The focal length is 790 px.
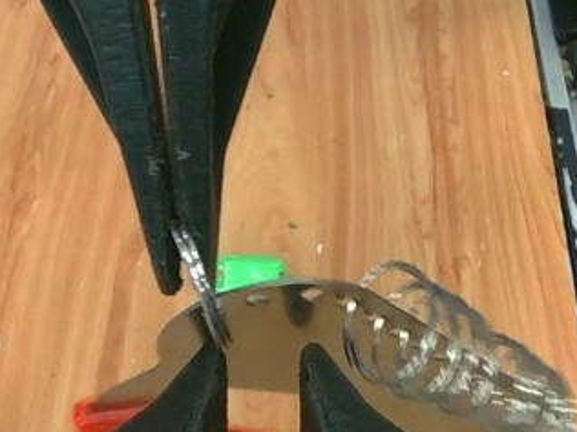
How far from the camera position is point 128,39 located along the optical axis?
116 mm

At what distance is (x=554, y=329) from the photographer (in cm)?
40.3

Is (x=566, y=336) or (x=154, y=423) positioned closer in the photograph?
(x=154, y=423)

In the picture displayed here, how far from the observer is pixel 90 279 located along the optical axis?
50.8 cm

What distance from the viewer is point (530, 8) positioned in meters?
0.537

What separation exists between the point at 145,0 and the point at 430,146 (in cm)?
38.7

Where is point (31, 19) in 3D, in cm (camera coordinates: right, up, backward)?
(-22.6, 17.3, -69.3)

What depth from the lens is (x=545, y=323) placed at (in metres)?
0.406

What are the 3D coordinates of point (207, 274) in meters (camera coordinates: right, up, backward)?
(-0.014, -0.010, -0.130)

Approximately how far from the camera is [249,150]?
53.2 centimetres

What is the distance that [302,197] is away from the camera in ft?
1.629

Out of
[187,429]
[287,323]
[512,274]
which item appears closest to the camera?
[187,429]

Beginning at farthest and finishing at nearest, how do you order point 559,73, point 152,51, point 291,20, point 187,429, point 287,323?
1. point 291,20
2. point 559,73
3. point 287,323
4. point 152,51
5. point 187,429

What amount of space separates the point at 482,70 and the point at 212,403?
17.17 inches

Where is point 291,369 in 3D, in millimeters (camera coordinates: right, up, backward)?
(0, -30, -154)

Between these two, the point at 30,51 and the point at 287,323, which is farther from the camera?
the point at 30,51

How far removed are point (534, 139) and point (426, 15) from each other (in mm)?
134

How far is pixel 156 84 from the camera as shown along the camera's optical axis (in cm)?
12.2

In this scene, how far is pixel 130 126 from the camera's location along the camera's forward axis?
0.394ft

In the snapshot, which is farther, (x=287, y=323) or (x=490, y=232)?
(x=490, y=232)

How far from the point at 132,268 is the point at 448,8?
278 millimetres

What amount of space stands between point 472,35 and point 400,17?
0.056 metres

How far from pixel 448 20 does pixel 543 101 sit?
0.320 feet
